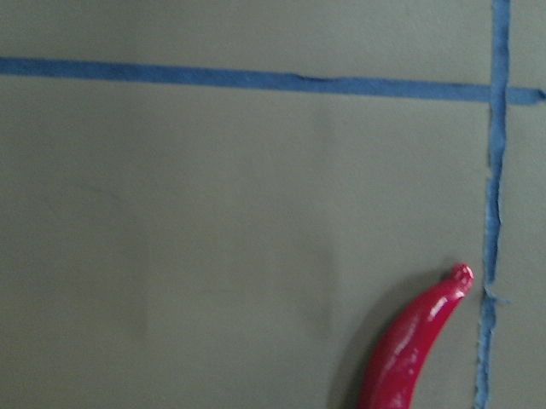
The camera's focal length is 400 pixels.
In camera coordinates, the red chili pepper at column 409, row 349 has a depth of twenty centimetres.
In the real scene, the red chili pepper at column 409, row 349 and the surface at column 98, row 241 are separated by seventeen centimetres, point to point.
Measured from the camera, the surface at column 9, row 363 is twenty centimetres away.
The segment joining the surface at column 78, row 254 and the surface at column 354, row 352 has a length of fifteen centimetres.
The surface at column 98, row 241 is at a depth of twenty-one centimetres.
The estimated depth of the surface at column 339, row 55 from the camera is twenty-one centimetres.
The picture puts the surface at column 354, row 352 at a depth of twenty-one centimetres.
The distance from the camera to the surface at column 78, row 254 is twenty centimetres.
